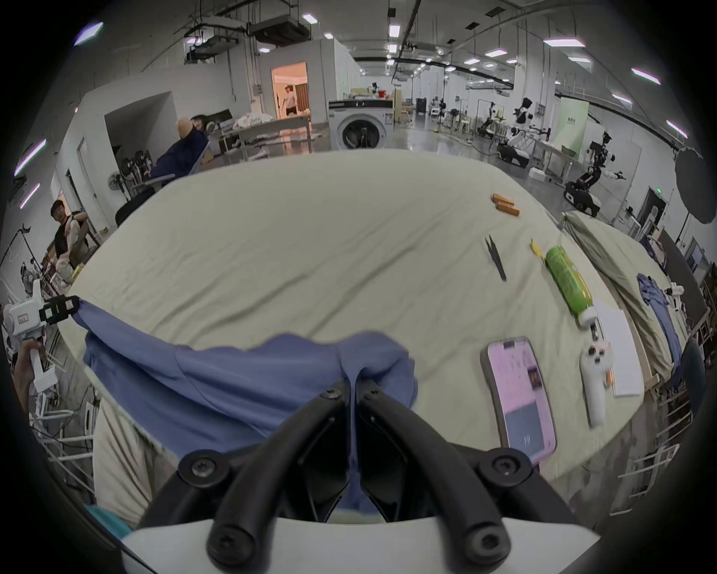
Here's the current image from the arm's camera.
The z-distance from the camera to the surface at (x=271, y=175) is 28 in.
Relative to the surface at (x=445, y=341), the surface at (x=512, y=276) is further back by 3 in.
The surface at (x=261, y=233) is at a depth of 17 in.
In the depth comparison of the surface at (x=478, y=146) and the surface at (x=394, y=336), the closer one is the surface at (x=394, y=336).
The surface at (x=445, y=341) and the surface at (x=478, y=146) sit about 235 in from each other.
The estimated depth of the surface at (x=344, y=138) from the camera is 68 in.
